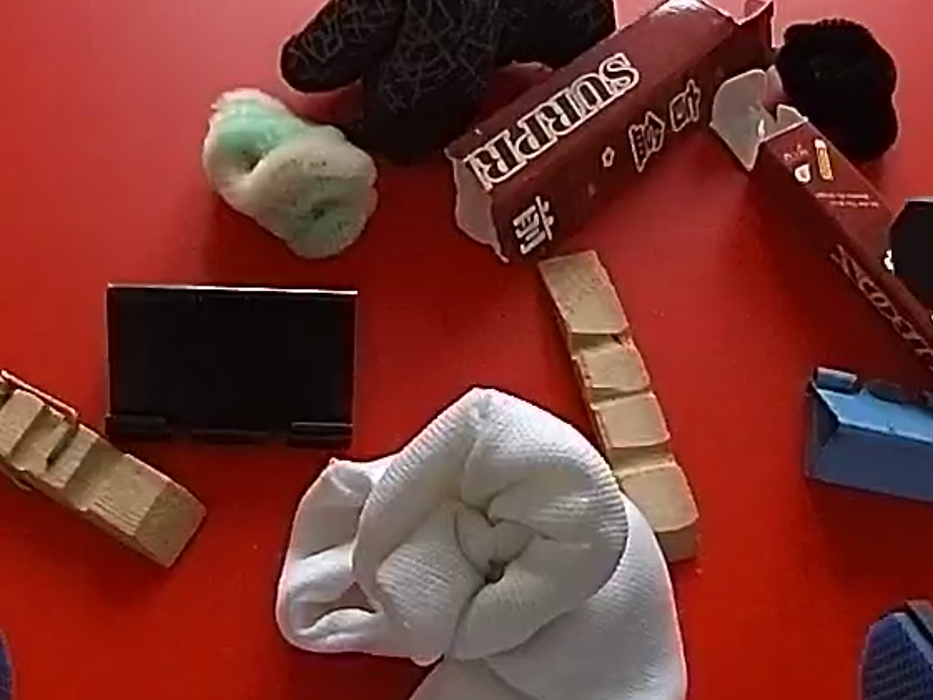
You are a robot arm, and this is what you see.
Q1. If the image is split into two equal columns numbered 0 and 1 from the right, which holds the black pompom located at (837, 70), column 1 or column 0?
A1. column 0

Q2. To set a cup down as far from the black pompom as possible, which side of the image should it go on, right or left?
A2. left

